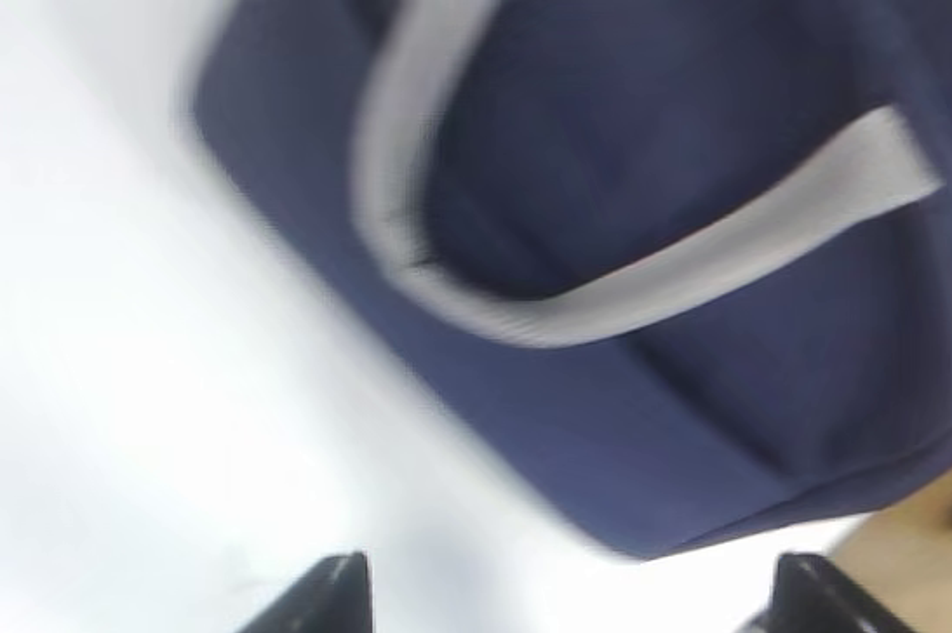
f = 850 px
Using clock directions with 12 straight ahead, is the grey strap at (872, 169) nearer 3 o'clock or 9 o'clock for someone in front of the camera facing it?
9 o'clock
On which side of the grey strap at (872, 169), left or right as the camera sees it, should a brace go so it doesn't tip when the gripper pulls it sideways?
left
